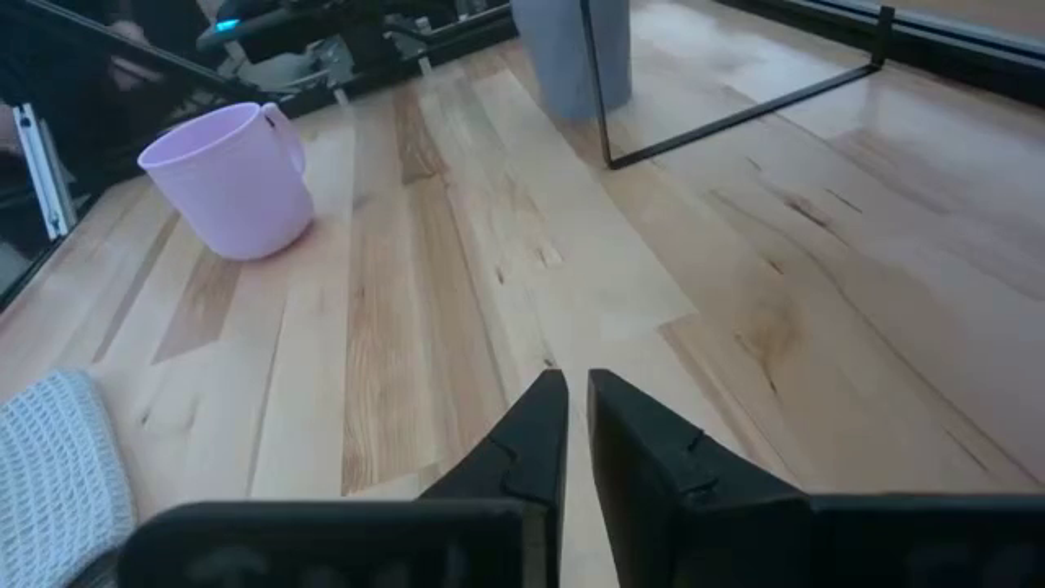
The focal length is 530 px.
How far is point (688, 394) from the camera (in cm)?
21.4
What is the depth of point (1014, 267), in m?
0.217
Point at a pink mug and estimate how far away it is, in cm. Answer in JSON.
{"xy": [222, 164], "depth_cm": 34.2}
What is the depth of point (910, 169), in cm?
27.8
